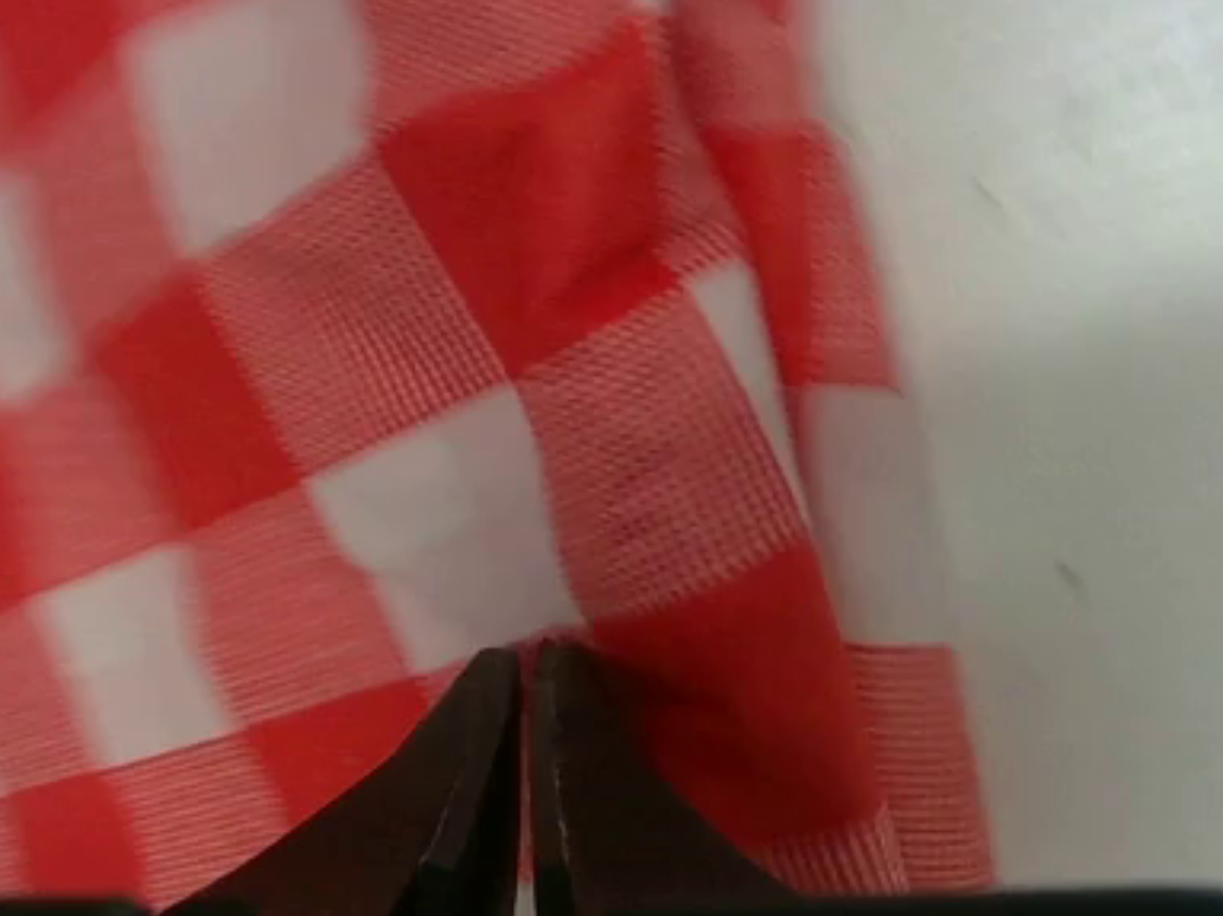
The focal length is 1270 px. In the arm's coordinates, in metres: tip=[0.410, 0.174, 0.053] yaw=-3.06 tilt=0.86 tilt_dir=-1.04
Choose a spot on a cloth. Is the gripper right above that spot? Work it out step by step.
Cloth: pixel (202, 231)
Where the gripper would land: (610, 635)
Gap right in the picture ≈ -0.052 m
Gap up in the picture ≈ 0.054 m
Picture right, in the arm's axes = (cos(yaw), sin(yaw)) = (cos(-3.06), sin(-3.06)) = (-0.997, -0.082)
Picture up, in the arm's axes = (-sin(yaw), cos(yaw)) = (0.082, -0.997)
Move = gap right × picture right + gap up × picture up = -0.052 × (-0.997, -0.082) + 0.054 × (0.082, -0.997) = (0.056, -0.050) m
New position = tip + move = (0.410, 0.174) + (0.056, -0.050) = (0.466, 0.124) m
Distance to move = √(0.056² + (-0.050)²) = 0.075 m
Lined up (within 0.02 m)? 0.075 ≥ 0.02, so no
